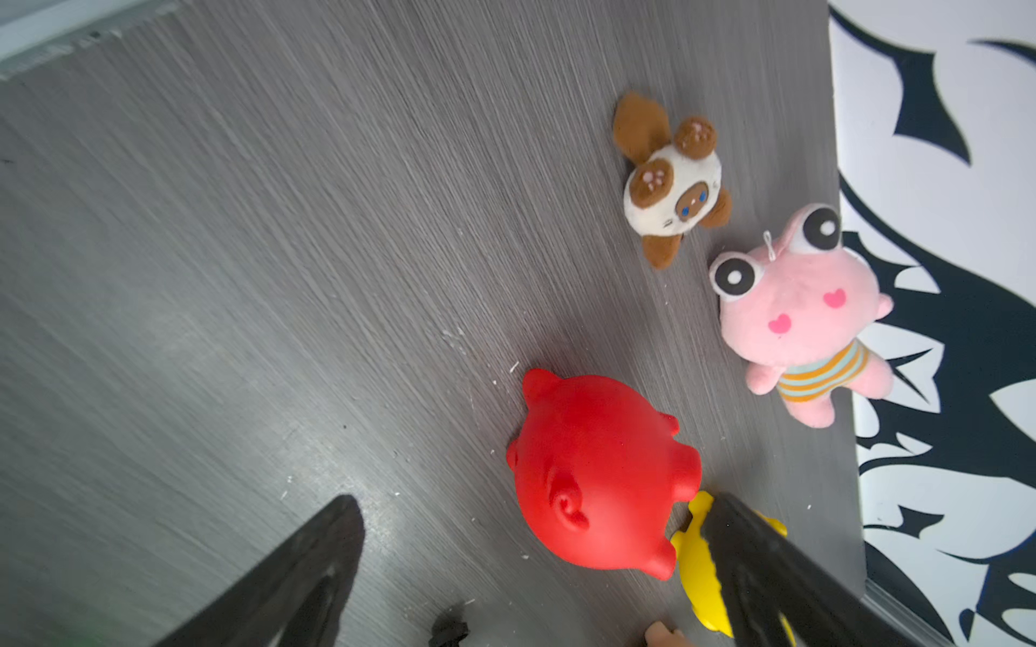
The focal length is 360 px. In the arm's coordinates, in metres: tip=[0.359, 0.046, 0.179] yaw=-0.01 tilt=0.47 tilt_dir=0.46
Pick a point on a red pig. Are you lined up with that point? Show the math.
Red pig: at (600, 477)
Where the gripper would land: (425, 331)
Offset right in the image: about 0.070 m
Offset up in the image: about -0.056 m
Image right, in the arm's axes = (cos(yaw), sin(yaw)) = (cos(-0.01), sin(-0.01)) = (1.000, -0.010)
Image up, in the arm's axes = (-sin(yaw), cos(yaw)) = (0.010, 1.000)
Move = offset right * image right + offset up * image up = 0.070 * (1.000, -0.010) + (-0.056) * (0.010, 1.000) = (0.069, -0.057) m
Goal = tip + move = (0.359, 0.046) + (0.069, -0.057) = (0.428, -0.011) m
Distance to move = sqrt(0.069^2 + (-0.057)^2) = 0.089 m
Lined up (within 0.02 m)? 0.089 >= 0.02, so no
